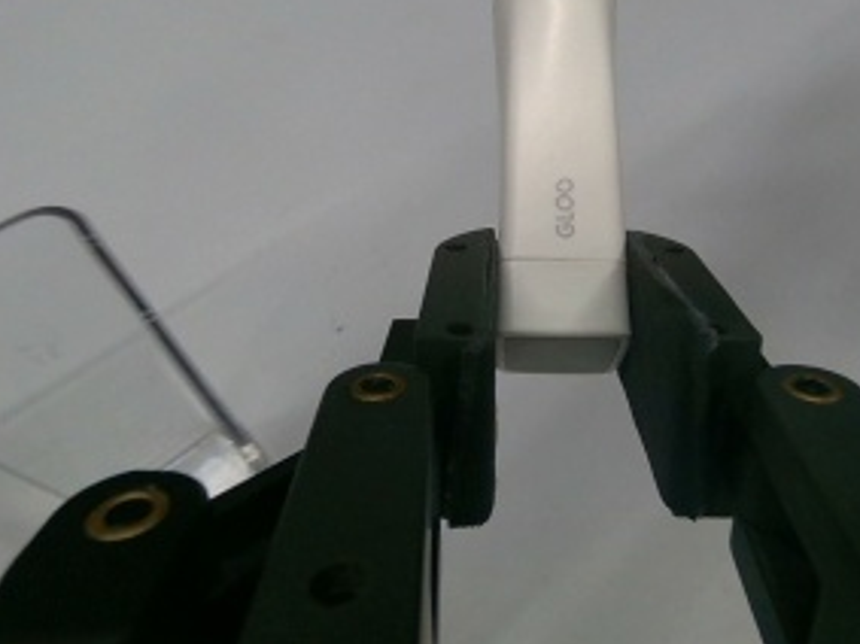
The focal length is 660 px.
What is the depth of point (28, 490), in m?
0.180
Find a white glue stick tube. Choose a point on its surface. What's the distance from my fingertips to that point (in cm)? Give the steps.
Where the fingertips would meet: at (575, 294), depth ≈ 11.2 cm
White glue stick tube: at (563, 293), depth ≈ 9.1 cm
Ahead = object depth − fingertip depth = 9.1 − 11.2 = -2.1 cm
Right of the fingertips ≈ -0.3 cm
Down from the fingertips ≈ -0.1 cm
Total distance = √(ahead² + right² + down²) = √((-2.1)² + (-0.3)² + (-0.1)²) = 2.1 cm
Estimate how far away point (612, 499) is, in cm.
19.2
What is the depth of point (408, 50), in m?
0.286
